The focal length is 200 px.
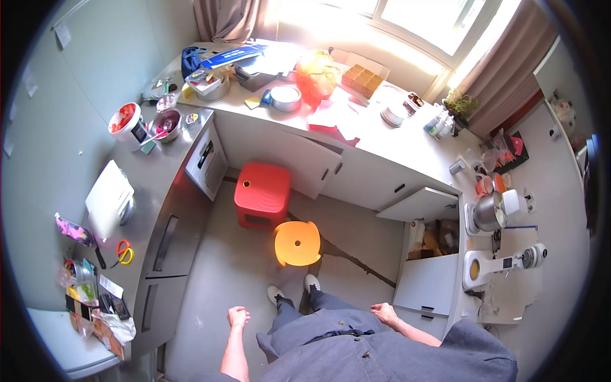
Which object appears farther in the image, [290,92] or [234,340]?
[290,92]

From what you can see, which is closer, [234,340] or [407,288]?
[234,340]

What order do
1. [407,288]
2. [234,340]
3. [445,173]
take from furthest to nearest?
[407,288] > [445,173] > [234,340]

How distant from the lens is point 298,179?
4.601ft

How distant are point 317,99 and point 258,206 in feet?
2.150

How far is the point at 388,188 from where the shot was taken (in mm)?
1232

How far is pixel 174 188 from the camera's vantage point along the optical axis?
78.9 centimetres

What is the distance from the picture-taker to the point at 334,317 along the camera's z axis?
0.478 metres

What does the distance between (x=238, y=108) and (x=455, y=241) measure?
75.75 inches

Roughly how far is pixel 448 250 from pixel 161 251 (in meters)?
2.007

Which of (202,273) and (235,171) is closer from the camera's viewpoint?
(202,273)

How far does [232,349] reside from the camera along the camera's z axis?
0.372 meters

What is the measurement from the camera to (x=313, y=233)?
1.082m

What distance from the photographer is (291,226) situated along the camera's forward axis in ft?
3.534

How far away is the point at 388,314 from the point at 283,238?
682 millimetres

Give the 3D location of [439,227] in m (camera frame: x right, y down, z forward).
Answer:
(1.262, 0.380, 1.426)

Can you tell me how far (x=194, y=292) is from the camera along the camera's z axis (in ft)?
3.835

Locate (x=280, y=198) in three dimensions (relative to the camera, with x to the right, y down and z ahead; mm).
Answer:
(-110, 72, 1098)

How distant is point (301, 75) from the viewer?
0.911 m

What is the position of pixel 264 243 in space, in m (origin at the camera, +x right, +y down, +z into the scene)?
(-0.272, 0.431, 1.417)

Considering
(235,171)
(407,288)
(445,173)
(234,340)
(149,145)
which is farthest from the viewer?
(235,171)

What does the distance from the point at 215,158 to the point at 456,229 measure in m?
2.022

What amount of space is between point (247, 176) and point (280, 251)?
480 millimetres
